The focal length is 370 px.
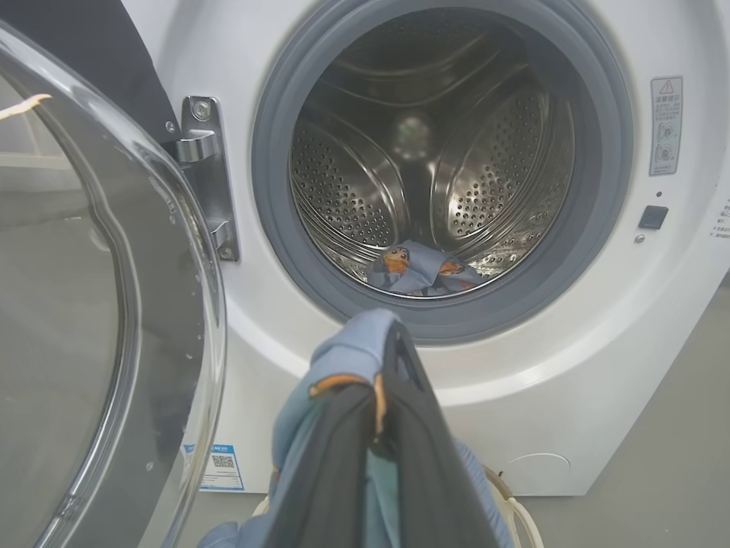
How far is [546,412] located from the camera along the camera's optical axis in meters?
0.43

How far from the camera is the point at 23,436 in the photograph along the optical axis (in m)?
0.21

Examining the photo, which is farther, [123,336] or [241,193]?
[241,193]

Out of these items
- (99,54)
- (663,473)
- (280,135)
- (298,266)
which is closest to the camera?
(99,54)

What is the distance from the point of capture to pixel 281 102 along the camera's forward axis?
294 mm

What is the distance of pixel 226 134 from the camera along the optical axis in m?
0.31

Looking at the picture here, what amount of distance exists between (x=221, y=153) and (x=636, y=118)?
350mm

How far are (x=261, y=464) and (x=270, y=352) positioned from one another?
0.18 m

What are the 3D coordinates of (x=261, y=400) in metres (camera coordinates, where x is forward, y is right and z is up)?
(0.432, -0.117, -0.144)

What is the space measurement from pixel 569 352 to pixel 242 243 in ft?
1.20

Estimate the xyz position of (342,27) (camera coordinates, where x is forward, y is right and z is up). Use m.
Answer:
(0.268, -0.017, 0.183)

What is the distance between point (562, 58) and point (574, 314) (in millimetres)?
253

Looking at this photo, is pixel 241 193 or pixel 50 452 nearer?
pixel 50 452

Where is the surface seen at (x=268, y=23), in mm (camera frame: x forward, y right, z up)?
(270, -72, 186)

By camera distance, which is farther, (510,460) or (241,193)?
(510,460)

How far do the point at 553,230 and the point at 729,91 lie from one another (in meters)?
0.19

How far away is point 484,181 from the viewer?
0.69m

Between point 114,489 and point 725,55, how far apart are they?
523 millimetres

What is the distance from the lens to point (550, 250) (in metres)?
0.40

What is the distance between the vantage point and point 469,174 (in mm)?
683

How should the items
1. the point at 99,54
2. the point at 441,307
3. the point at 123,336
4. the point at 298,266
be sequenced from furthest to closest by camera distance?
the point at 441,307 → the point at 298,266 → the point at 123,336 → the point at 99,54

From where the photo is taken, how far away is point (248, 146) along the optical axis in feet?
1.04

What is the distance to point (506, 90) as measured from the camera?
0.59 m
